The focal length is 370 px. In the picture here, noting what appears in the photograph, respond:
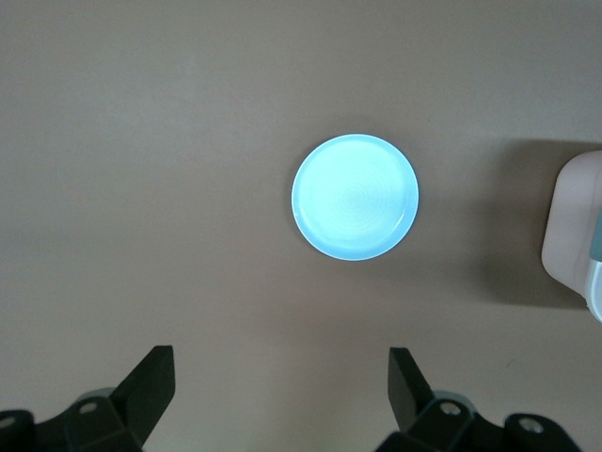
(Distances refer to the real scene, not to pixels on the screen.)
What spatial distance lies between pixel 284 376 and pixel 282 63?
1.617 ft

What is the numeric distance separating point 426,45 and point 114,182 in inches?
19.71

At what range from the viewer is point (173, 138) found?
1.773 ft

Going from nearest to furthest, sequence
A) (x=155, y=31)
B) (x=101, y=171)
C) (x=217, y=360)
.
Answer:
(x=155, y=31) < (x=101, y=171) < (x=217, y=360)

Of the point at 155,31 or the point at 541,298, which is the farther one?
the point at 541,298

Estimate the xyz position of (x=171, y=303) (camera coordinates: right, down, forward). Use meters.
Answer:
(-0.215, 0.120, 0.592)

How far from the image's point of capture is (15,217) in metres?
0.568

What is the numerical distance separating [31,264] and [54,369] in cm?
18.8

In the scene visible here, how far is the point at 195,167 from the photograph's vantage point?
548mm

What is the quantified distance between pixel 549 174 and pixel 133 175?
627mm

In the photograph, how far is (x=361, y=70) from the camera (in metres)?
0.517

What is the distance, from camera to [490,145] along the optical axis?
533 millimetres

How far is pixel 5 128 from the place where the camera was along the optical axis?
0.542 meters

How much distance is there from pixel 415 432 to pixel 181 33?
571mm

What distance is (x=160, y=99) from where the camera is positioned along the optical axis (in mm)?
530

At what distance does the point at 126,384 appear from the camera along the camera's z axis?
11.8cm

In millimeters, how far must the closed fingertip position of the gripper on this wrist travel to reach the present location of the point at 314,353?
464

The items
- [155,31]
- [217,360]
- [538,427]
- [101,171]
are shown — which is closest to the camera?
[538,427]

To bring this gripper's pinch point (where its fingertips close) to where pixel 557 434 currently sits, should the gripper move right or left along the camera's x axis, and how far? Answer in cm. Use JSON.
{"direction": "right", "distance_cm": 7.5}

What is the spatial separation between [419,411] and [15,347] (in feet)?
2.418

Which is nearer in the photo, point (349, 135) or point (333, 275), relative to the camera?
point (349, 135)

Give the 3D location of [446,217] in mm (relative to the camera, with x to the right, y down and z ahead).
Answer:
(217, -18, 556)

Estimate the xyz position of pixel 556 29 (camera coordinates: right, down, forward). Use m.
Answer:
(0.349, -0.277, 0.501)

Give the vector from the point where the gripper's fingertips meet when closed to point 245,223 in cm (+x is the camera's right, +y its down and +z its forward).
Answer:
(-7.9, -7.2, 40.0)

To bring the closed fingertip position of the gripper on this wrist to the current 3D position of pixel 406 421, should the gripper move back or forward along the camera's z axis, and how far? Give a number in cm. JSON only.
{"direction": "back", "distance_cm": 4.1}

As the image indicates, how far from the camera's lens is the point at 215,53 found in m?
0.516
